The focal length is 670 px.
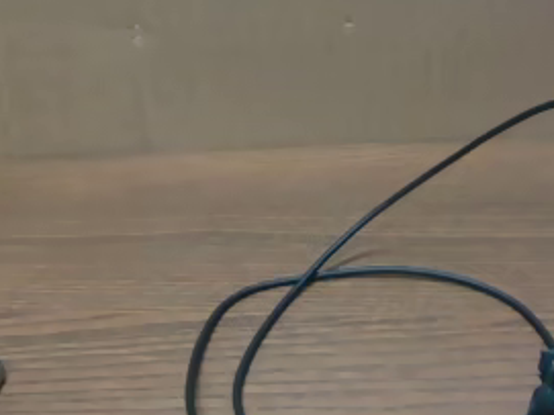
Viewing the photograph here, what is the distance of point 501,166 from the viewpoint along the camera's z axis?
0.571 meters

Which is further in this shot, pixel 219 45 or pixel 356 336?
pixel 219 45

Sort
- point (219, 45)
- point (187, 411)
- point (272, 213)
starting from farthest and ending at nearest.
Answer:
point (219, 45)
point (272, 213)
point (187, 411)

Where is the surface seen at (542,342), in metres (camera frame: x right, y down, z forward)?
(0.143, 0.073, 0.383)

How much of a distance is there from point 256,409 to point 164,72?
36.3 centimetres

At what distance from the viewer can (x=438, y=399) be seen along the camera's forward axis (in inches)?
13.75

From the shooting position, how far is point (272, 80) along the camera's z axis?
60.9 cm

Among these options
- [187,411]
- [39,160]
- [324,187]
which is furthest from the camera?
[39,160]

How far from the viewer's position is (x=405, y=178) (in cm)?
56.2

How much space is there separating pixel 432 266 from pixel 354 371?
0.371 ft

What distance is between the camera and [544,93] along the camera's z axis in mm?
601

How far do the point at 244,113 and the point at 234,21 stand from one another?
3.41 inches

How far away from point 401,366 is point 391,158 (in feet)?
0.871

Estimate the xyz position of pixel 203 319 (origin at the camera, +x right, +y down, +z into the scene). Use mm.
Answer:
(-46, 69, 413)

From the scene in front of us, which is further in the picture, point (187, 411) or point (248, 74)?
point (248, 74)

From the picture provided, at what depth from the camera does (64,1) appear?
1.921ft

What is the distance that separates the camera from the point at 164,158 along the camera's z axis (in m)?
0.633

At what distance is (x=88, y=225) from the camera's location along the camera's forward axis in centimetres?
52.3

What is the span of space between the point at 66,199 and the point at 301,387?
303 mm

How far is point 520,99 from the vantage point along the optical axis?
604 millimetres

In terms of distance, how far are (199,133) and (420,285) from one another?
11.33 inches

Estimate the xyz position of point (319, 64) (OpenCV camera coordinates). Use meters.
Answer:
(0.037, -0.129, 0.600)

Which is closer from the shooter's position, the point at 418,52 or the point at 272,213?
the point at 272,213
